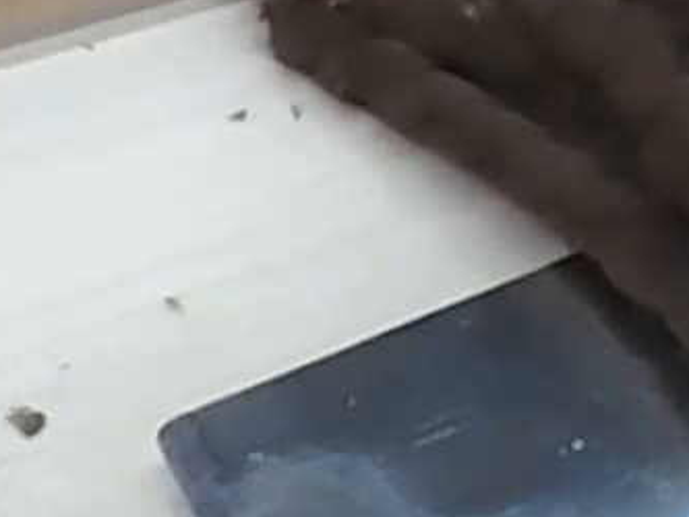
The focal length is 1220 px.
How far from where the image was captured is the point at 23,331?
57.1cm

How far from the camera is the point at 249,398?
1.707ft

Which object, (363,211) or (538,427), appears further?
(363,211)

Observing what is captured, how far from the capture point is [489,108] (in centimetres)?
61.6

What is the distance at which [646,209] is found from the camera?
0.544 m

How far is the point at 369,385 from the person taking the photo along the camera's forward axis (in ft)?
1.723

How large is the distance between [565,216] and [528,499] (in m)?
0.149

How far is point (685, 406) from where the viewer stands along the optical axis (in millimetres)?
530

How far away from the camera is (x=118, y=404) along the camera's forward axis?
0.545 metres

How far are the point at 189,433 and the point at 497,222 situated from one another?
202 mm

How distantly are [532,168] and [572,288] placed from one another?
62mm

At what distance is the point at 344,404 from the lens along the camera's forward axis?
519mm

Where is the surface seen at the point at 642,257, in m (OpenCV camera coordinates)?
(0.134, 0.000, 0.544)

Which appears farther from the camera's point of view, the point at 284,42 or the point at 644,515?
the point at 284,42

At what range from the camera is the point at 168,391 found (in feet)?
1.808

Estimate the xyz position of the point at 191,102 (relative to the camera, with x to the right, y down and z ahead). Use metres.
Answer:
(-0.086, -0.088, 0.680)

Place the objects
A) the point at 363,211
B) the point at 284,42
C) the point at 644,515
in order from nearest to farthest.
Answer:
the point at 644,515
the point at 363,211
the point at 284,42

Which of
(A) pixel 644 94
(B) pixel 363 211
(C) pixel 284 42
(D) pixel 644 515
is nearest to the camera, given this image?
(D) pixel 644 515

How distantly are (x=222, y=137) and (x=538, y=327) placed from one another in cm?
21.3

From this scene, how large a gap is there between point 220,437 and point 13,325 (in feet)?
0.428

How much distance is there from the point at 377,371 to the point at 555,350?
84 mm

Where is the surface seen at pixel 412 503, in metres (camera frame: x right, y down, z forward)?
(0.027, 0.098, 0.489)

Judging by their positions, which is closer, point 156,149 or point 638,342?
point 638,342
